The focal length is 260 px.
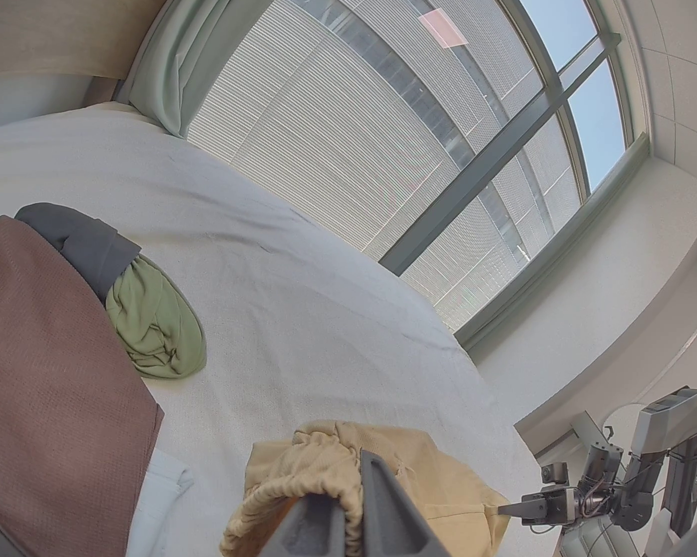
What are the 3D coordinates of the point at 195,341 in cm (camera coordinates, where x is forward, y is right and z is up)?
(24.2, -16.2, -6.2)

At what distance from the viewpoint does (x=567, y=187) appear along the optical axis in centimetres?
167.5

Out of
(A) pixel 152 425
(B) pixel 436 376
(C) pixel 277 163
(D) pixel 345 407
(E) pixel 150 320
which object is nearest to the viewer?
(A) pixel 152 425

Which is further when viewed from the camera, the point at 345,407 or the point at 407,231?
the point at 407,231

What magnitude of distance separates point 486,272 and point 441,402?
1.553m

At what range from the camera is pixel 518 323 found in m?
1.856

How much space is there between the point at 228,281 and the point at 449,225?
1432mm

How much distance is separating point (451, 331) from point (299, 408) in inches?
79.04

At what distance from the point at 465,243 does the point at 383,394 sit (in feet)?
4.835

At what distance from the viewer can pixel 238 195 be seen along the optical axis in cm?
74.3

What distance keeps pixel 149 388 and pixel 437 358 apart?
85.8cm

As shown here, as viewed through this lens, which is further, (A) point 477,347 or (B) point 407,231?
(A) point 477,347

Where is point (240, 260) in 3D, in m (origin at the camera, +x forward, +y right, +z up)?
(0.469, -0.201, 0.037)

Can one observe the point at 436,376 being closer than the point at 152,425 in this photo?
No

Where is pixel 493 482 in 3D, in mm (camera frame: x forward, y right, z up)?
(432, 343, -457)

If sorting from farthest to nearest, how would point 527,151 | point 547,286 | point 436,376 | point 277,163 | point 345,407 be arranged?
point 547,286 → point 527,151 → point 277,163 → point 436,376 → point 345,407

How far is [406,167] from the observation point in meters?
1.368

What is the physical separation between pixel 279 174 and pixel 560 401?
2591 millimetres

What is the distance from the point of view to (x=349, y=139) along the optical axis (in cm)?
119.5

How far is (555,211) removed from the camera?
1747mm

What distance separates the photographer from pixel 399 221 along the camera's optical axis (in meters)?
1.550

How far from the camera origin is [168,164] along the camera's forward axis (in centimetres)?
57.5

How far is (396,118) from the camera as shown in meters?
1.200
